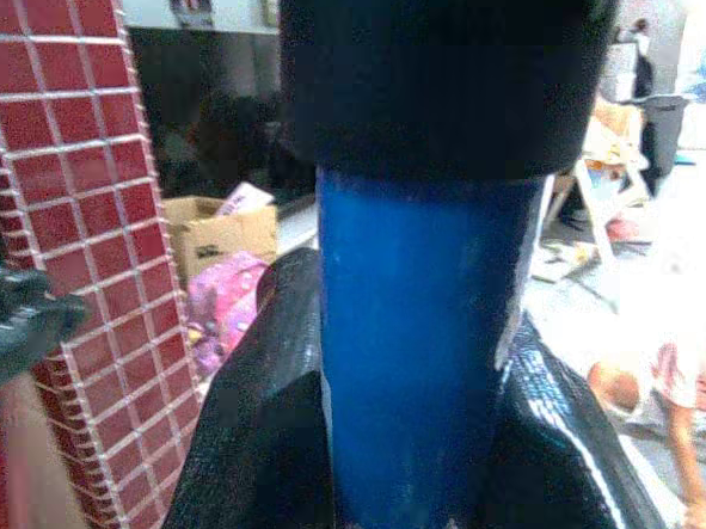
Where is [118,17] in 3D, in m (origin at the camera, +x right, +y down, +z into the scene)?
(-0.252, -0.266, 0.510)

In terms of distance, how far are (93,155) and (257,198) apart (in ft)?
2.01

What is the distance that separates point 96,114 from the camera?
0.50 meters

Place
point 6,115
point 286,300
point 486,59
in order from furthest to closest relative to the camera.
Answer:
point 6,115
point 286,300
point 486,59

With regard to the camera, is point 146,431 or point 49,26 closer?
point 49,26

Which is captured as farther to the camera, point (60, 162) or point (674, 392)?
point (674, 392)

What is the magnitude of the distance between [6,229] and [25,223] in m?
0.02

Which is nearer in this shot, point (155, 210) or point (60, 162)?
point (60, 162)

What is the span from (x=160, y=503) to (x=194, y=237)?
0.46 meters

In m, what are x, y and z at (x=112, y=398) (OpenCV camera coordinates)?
(-0.280, 0.155, 0.567)

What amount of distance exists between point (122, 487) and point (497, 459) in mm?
655

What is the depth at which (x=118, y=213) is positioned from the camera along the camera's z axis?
54.1 cm

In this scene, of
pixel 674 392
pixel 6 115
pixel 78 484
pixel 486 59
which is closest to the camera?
pixel 486 59

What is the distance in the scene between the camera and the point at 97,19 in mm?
489

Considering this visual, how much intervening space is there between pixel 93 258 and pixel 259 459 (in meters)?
0.54

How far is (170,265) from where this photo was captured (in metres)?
0.62

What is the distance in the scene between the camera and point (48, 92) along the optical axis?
45.4cm

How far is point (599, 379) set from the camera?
1.06 metres

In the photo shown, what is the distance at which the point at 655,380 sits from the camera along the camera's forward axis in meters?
1.02

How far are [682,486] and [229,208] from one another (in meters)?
1.09

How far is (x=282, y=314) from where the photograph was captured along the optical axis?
2.73 inches

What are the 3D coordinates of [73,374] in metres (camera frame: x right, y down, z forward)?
(-0.300, 0.118, 0.521)

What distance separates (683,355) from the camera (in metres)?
0.99
